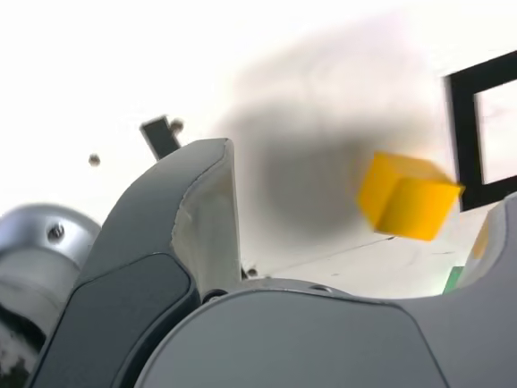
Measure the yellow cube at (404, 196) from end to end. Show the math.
Actual size ≈ 5.6 cm
Edge pixels: (361, 187), (451, 207)
Size in pixels = √((451 − 361)² + (207 − 187)²) = 92 px
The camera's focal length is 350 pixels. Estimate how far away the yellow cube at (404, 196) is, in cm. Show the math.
Distance from the camera = focal length × actual size / size in pixels = 350 × 5.6 / 92 = 21.3 cm
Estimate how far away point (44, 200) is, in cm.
25.8
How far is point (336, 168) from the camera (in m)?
0.24
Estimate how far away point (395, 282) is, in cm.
28.9
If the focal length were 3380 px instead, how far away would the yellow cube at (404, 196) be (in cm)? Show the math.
Distance from the camera = focal length × actual size / size in pixels = 3380 × 5.6 / 92 = 205.7 cm
